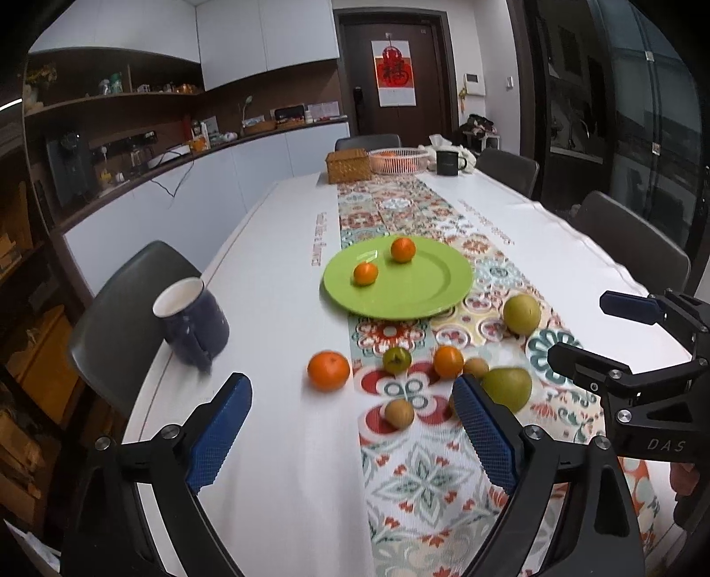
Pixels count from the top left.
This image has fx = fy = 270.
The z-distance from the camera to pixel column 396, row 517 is 16.1cm.
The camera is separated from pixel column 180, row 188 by 106.6cm.
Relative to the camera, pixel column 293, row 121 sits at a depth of 168.3cm.
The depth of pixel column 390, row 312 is 32.3cm.
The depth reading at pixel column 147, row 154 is 107.8cm.
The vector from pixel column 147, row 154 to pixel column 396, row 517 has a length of 184.2cm.
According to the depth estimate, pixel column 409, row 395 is 25.2cm from the camera.
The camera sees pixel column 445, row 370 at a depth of 24.7cm.
